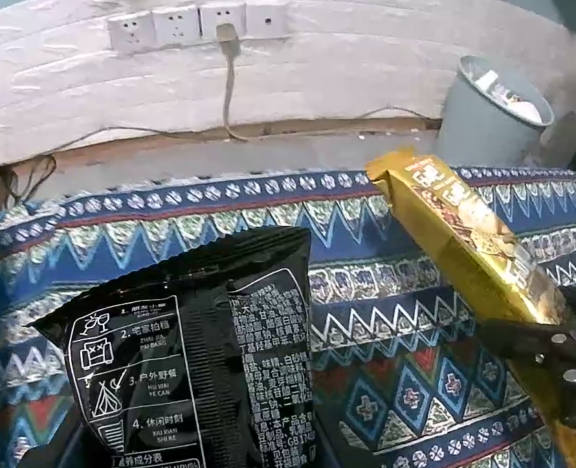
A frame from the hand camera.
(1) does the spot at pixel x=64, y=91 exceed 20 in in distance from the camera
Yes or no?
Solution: yes
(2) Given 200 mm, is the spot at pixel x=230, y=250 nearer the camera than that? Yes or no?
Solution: yes
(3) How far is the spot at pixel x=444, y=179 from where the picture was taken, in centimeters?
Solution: 19.6
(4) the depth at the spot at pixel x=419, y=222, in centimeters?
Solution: 19.4
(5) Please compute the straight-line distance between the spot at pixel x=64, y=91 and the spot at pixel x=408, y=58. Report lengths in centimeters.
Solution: 74.8
